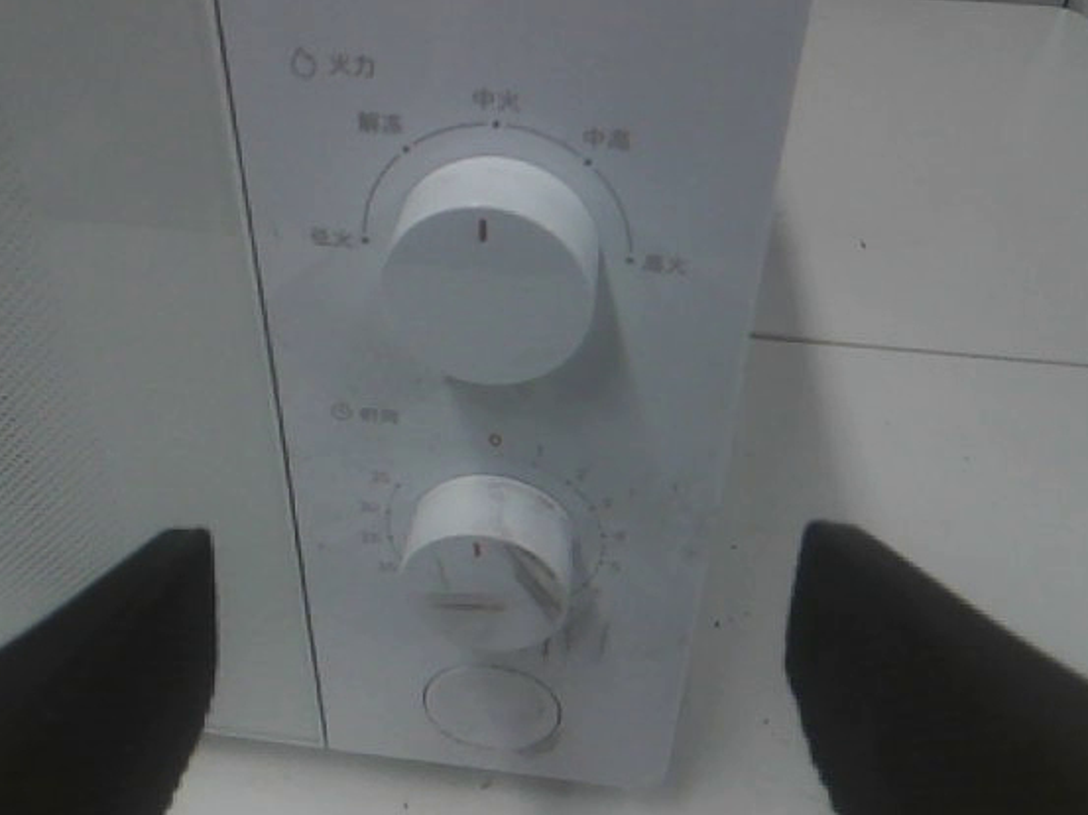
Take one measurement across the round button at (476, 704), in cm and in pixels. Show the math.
Physical span ≈ 3.5 cm
Opposite edges: (423, 698), (560, 715)
Apparent span = √((560 - 423)² + (715 - 698)²) = 138 px
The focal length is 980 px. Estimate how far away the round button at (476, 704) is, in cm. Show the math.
Depth = focal length · physical span / apparent span = 980 · 3.5 / 138 = 24.9 cm
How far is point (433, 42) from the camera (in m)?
0.157
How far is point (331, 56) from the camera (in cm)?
16.1
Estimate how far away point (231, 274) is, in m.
0.189
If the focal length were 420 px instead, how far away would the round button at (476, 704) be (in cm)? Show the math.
Depth = focal length · physical span / apparent span = 420 · 3.5 / 138 = 10.7 cm
